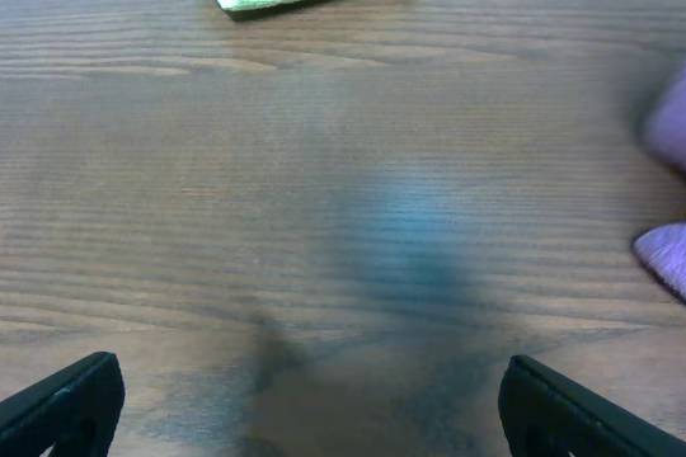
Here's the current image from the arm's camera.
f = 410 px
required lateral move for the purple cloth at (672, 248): right
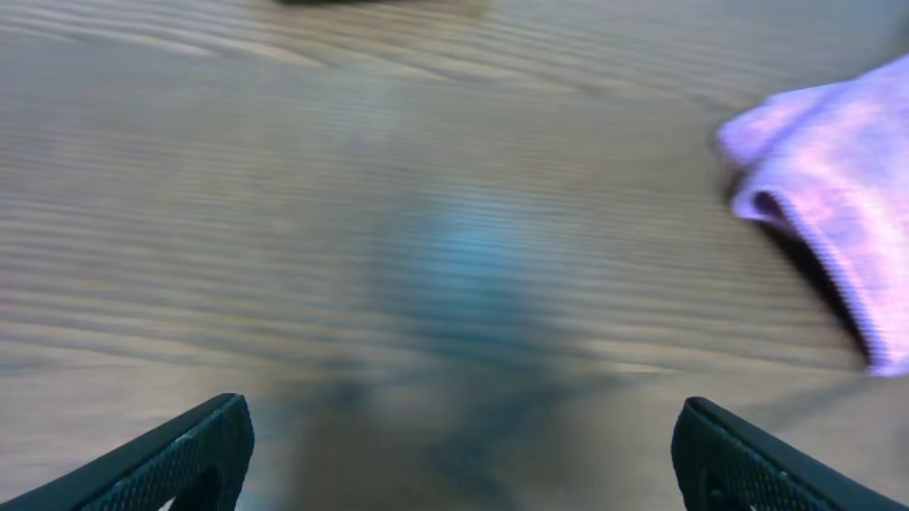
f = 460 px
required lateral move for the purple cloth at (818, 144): right
